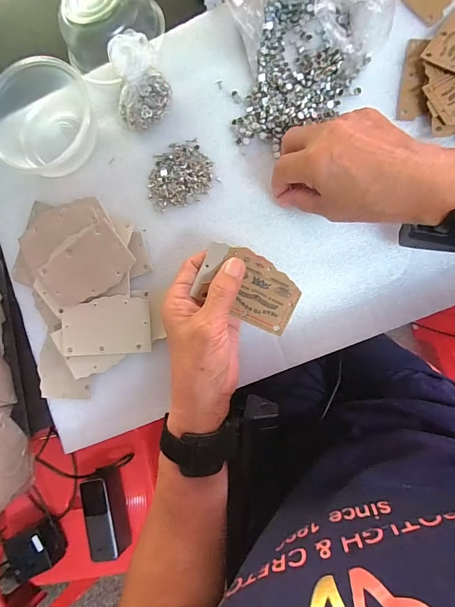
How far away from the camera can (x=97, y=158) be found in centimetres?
36.6

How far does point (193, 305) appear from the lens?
0.923ft

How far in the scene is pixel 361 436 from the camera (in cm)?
34.2

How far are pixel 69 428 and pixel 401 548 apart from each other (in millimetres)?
305

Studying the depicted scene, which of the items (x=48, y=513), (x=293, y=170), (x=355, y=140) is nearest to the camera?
(x=355, y=140)

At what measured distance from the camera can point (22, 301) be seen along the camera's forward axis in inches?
14.54

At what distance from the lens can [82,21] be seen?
34.5 centimetres

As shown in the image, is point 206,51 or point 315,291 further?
point 206,51

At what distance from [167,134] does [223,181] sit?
3.11 inches

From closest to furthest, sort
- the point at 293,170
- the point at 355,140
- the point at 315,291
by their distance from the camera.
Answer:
the point at 355,140 < the point at 293,170 < the point at 315,291

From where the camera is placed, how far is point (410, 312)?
1.016 ft

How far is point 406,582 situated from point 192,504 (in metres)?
0.162

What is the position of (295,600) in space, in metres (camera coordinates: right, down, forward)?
(0.037, 0.160, 0.186)

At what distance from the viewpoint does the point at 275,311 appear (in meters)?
0.289

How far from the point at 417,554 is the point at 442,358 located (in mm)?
806

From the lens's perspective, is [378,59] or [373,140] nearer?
[373,140]

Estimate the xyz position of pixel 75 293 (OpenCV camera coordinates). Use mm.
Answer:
(-148, -10, 334)

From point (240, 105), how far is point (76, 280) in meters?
0.237

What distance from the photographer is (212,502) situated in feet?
0.960

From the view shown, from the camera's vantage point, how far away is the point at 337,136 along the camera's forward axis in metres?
0.242

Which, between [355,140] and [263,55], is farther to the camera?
[263,55]

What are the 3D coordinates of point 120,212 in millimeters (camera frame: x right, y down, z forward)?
(-110, -93, 353)

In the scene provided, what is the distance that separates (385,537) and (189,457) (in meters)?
0.143
